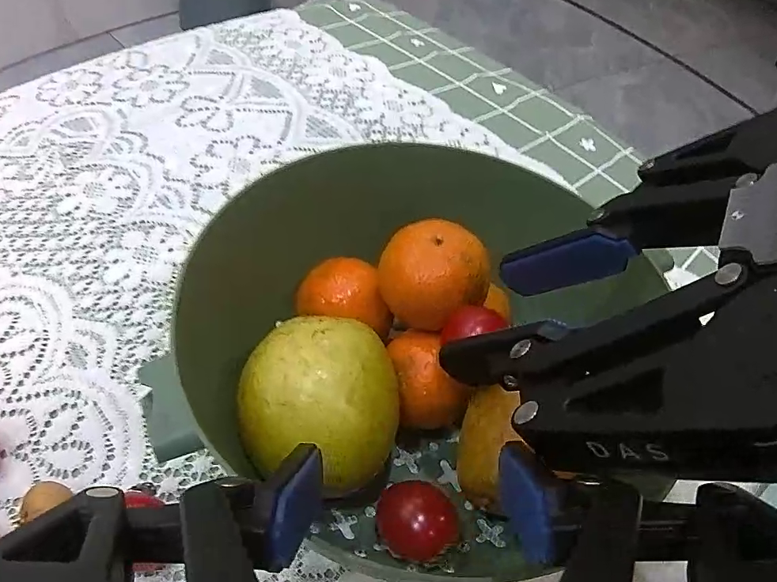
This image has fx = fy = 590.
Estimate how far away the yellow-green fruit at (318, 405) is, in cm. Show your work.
True size ≈ 5.9 cm
Edges: (237, 405), (398, 405)
Apparent size = 398 - 237 = 161 px
Distance from the camera = focal length · true size / apparent size = 590 · 5.9 / 161 = 21.6 cm
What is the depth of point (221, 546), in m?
0.08
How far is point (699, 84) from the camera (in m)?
1.74
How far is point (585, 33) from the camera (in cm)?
178.7
